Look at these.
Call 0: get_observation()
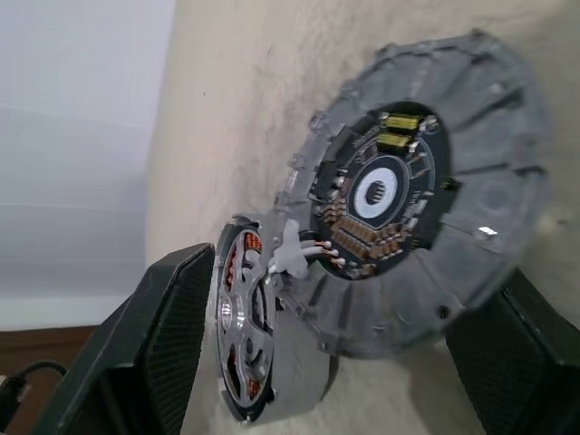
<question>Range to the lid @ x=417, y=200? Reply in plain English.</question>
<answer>About 8.5 centimetres from the camera.</answer>
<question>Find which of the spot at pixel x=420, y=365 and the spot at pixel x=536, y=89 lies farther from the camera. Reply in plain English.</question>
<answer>I think the spot at pixel x=420, y=365.</answer>
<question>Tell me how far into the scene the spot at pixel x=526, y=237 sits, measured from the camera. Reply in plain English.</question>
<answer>Looks like 6.4 centimetres.</answer>
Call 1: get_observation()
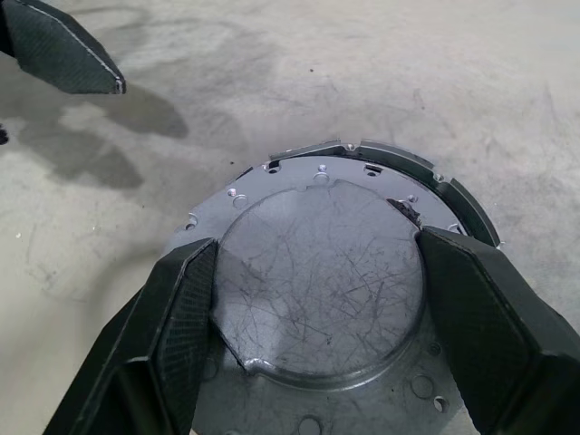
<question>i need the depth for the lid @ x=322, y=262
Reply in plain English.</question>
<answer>9.3 centimetres, roughly.</answer>
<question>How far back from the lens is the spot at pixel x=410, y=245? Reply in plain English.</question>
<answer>Roughly 9.5 centimetres from the viewpoint.</answer>
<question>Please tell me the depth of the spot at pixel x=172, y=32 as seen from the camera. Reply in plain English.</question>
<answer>Looks like 22.8 centimetres.</answer>
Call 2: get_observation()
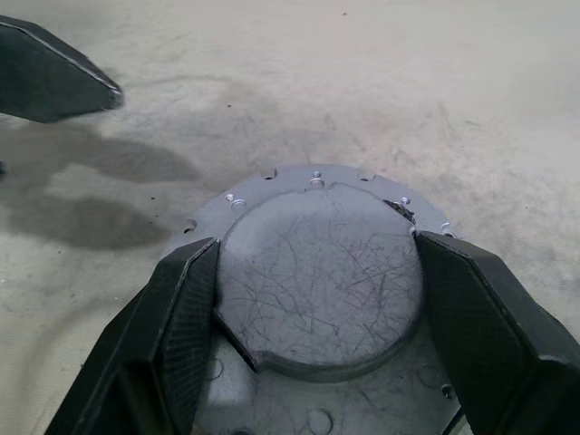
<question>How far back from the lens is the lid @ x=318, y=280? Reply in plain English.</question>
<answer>I'd say 9.2 centimetres.</answer>
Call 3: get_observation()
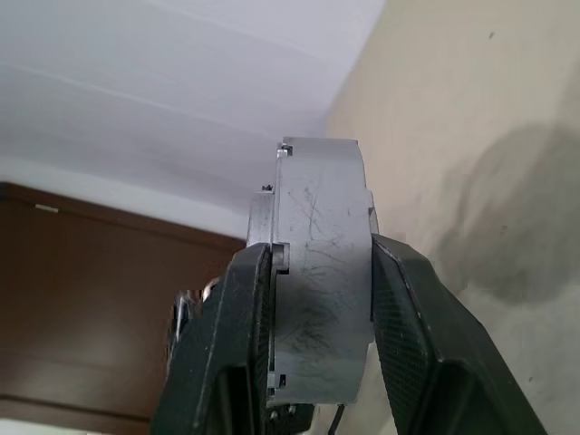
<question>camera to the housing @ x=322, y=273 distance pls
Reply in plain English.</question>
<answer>Around 9.1 centimetres.</answer>
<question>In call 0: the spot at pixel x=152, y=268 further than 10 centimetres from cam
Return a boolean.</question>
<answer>False</answer>
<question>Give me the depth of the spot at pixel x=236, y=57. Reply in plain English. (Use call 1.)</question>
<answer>The depth is 20.8 centimetres.</answer>
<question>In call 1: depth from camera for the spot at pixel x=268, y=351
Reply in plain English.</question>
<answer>Around 8.1 centimetres.</answer>
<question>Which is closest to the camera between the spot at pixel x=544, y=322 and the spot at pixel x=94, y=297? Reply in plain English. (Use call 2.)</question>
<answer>The spot at pixel x=544, y=322 is nearer the lens.</answer>
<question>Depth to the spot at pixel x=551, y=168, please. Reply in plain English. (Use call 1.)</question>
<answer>That's 15.2 centimetres.</answer>
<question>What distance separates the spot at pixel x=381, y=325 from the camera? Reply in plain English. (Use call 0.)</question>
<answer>The camera is 8.0 centimetres from the spot at pixel x=381, y=325.</answer>
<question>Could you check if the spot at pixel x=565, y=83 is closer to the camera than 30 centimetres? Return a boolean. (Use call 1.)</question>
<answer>True</answer>
